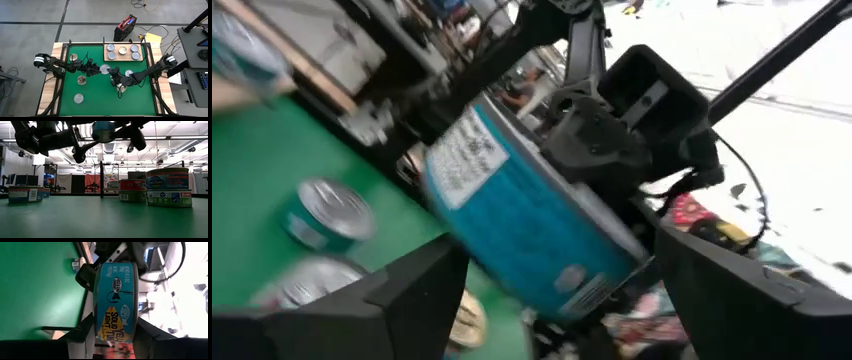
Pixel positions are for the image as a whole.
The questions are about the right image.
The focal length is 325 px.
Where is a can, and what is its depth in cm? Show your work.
Location: (523, 235)
Edges: (482, 264), (563, 179)
Span in pixels = sqrt((563 - 482)^2 + (264 - 179)^2) = 117 px
Real span: about 3.3 cm
Depth = focal length * real span / span in pixels = 325 * 3.3 / 117 = 9.2 cm
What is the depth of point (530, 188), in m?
0.085
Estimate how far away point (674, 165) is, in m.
0.207
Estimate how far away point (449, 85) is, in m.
0.516
